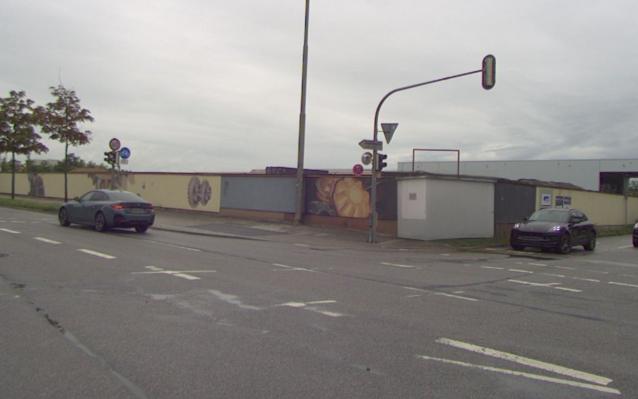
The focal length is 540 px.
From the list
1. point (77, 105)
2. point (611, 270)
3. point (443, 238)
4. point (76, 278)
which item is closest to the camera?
point (76, 278)

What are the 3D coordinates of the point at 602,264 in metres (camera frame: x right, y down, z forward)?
(7.99, 1.77, 16.20)

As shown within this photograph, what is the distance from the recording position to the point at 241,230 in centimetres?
2199

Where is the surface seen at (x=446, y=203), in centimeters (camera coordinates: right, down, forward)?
(492, 14, 2161)

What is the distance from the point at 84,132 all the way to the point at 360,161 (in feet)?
54.9

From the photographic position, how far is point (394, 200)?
2249cm

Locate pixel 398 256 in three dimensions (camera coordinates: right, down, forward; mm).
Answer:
(2208, 1554, 15587)

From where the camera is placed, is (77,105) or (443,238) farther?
(77,105)

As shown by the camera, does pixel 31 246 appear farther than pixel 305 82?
No

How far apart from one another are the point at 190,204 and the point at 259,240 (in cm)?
1433

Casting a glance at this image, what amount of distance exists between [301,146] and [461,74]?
9.14m

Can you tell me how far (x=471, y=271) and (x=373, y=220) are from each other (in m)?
7.40

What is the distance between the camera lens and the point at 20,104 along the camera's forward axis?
34.5 m

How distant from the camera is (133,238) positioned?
15.9 meters

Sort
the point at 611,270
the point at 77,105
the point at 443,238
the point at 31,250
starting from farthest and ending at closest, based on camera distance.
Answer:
the point at 77,105
the point at 443,238
the point at 611,270
the point at 31,250

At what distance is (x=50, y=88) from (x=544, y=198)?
88.2 ft

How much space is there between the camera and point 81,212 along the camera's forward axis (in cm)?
1905

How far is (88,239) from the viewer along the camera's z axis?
48.7 feet

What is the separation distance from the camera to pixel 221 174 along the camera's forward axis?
97.1 ft

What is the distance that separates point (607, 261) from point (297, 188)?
13.0 meters

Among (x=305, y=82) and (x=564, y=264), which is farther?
(x=305, y=82)

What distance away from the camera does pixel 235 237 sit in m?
19.0

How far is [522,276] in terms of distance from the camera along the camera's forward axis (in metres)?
12.4
